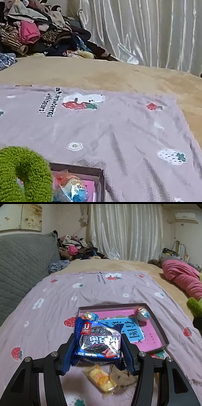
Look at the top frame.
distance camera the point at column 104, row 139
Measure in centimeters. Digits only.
54.5

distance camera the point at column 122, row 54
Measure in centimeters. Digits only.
237.5

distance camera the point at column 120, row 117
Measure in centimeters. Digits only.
68.3

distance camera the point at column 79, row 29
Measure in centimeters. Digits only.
218.1

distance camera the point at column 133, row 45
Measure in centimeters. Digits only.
246.0

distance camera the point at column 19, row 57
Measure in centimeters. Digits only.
163.1

